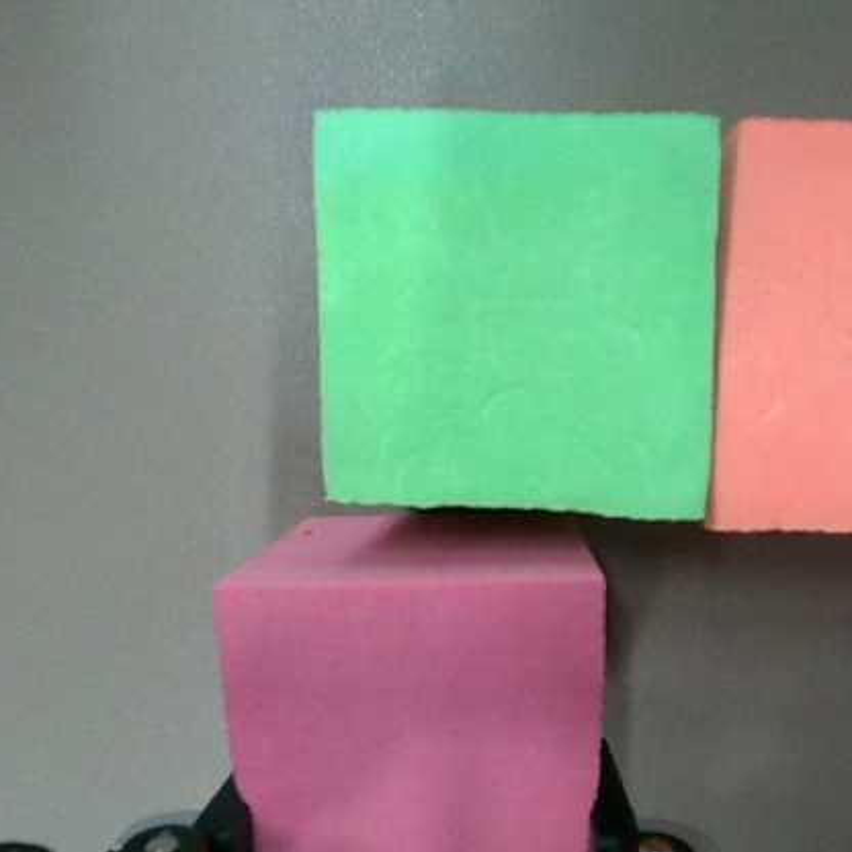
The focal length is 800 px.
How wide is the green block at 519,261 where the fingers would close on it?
Roughly 2.3 inches.
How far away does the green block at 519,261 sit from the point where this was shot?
Roughly 4.6 inches.
